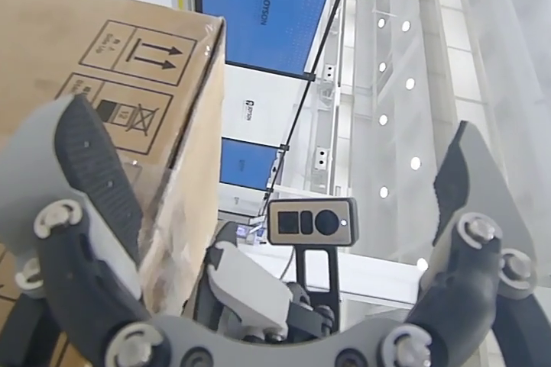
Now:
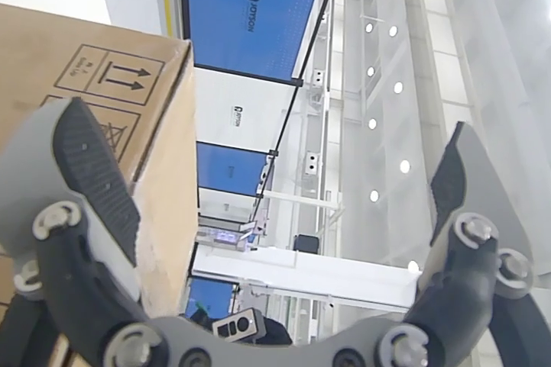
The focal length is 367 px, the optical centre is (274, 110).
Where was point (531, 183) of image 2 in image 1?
[545, 182]
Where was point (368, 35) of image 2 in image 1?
[380, 30]
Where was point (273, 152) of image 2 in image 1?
[284, 146]
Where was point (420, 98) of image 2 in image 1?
[433, 94]
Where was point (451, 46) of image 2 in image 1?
[465, 42]
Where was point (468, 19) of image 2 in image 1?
[483, 15]
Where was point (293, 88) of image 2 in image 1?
[305, 82]
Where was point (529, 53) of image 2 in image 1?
[545, 50]
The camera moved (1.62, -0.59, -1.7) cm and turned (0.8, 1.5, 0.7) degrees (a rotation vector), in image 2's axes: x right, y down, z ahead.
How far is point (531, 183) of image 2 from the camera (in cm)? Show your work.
In image 1: (545, 182)
Lens distortion: too large to triangulate
Estimated depth ≈ 535.8 cm
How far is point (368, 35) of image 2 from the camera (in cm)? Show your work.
In image 1: (380, 30)
Lens distortion: small
Corrected for the turn = (380, 30) rotated by (-0.8, -1.5, -0.7) degrees = (368, 35)
Disparity in x = 368 - 368 = 0 px, too small to triangulate
Estimated depth ≈ 839.7 cm
